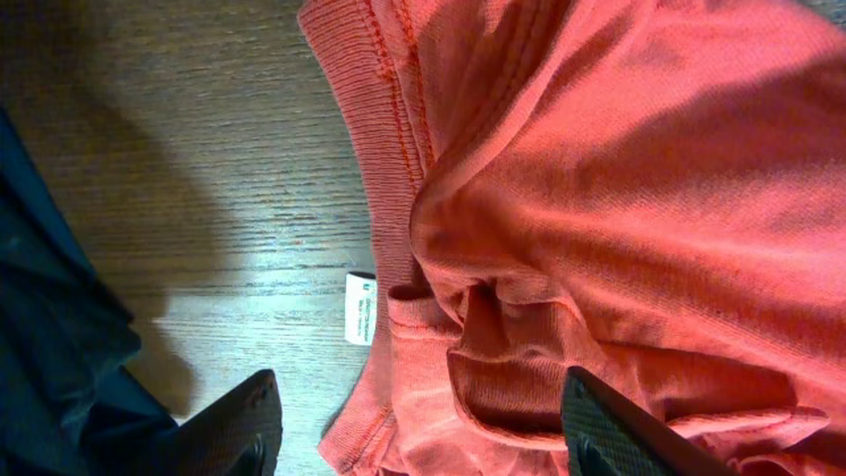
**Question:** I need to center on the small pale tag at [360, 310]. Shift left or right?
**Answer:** left

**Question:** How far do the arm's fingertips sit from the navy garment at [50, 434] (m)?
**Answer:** 0.129m

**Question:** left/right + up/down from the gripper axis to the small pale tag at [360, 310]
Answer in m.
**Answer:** 0.023m to the left, 0.021m down

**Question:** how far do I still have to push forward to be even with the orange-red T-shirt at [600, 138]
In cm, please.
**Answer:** 3.6cm

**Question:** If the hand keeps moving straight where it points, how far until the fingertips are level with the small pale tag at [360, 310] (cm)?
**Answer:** 6.0cm

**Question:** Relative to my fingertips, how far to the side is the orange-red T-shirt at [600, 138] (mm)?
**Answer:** 45mm to the right

